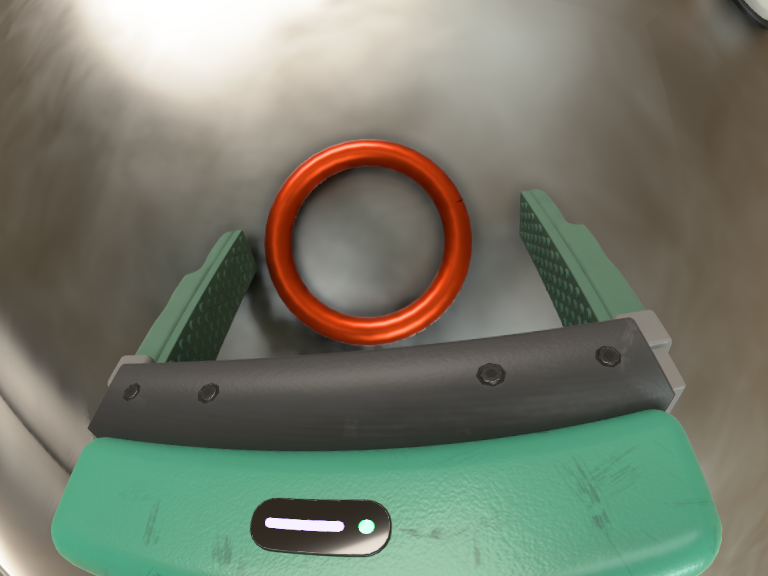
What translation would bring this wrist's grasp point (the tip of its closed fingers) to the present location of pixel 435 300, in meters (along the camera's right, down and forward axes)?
(0.022, 0.028, 0.002)

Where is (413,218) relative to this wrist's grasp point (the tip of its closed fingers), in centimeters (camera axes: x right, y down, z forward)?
(1.4, -0.7, 1.4)

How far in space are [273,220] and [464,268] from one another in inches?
3.17

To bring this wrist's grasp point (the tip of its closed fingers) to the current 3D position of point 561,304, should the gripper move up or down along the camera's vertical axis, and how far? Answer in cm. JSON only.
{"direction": "down", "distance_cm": 2.8}

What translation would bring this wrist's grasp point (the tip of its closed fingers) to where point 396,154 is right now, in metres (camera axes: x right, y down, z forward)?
(0.007, -0.032, 0.002)

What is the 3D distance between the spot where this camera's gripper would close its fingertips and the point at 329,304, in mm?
40

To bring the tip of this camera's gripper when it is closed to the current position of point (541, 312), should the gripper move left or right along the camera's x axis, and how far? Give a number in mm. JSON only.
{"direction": "right", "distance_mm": 72}

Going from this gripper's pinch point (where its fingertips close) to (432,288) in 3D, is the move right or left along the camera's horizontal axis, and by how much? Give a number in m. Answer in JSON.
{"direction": "right", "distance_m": 0.021}

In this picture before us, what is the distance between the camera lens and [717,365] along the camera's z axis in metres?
0.162

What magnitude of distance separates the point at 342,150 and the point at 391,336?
7.9cm

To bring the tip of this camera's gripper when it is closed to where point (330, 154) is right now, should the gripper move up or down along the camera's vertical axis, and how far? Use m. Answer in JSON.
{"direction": "up", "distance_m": 0.032}

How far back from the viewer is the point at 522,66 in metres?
0.165

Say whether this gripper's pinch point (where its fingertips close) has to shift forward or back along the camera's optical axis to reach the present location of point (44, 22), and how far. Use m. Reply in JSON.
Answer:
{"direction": "forward", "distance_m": 0.018}

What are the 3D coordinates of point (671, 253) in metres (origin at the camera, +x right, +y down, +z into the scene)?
(0.150, -0.018, 0.163)

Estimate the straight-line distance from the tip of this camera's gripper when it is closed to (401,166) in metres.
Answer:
0.029

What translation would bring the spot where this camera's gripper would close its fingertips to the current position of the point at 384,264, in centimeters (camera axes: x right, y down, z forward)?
(0.2, 1.3, 1.4)

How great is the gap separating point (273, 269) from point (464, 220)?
0.263 ft

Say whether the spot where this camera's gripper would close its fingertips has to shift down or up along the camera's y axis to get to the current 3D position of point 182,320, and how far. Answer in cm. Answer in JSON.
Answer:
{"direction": "down", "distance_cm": 3.3}

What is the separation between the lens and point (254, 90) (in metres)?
0.166

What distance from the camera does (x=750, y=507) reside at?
0.161 meters
